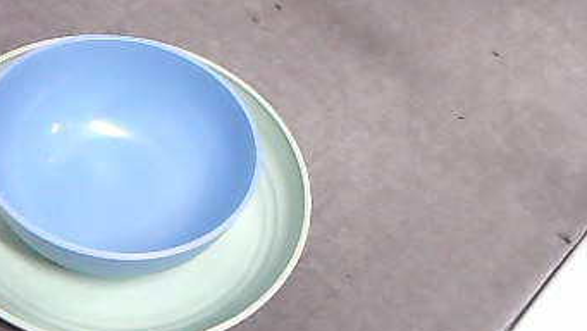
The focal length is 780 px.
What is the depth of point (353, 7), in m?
0.566
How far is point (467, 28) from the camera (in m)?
0.586
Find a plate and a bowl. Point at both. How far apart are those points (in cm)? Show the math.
Plate: at (183, 304), depth ~ 39.7 cm
Bowl: at (114, 147), depth ~ 44.1 cm
Difference across the image ~ 9.5 cm
Depth difference = 44.1 - 39.7 = 4.4 cm
Distance = sqrt(difference across the image**2 + depth difference**2) = sqrt(9.5**2 + 4.4**2) = 10.5 cm
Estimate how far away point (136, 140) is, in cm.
44.0
